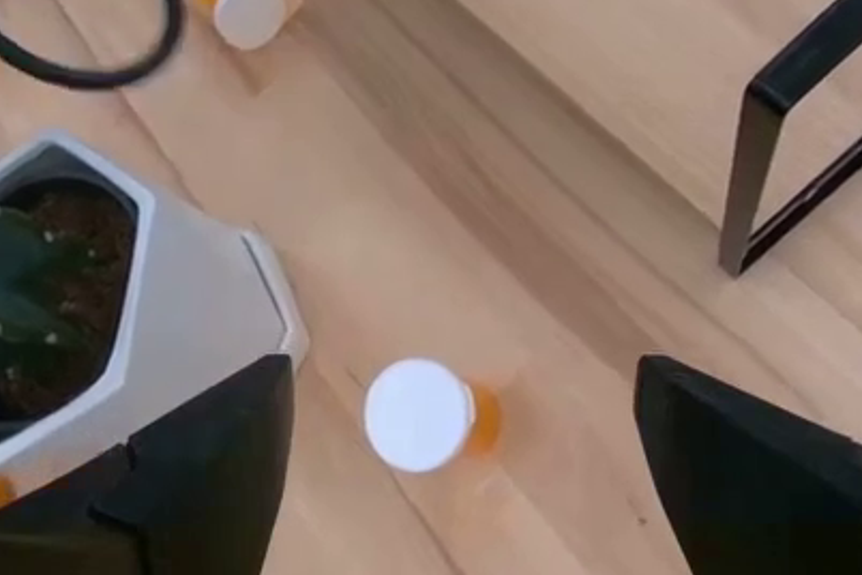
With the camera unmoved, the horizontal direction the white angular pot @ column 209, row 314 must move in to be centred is right.
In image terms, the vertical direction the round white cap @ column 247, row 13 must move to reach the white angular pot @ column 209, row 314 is down.
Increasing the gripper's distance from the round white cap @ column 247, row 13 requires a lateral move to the right.
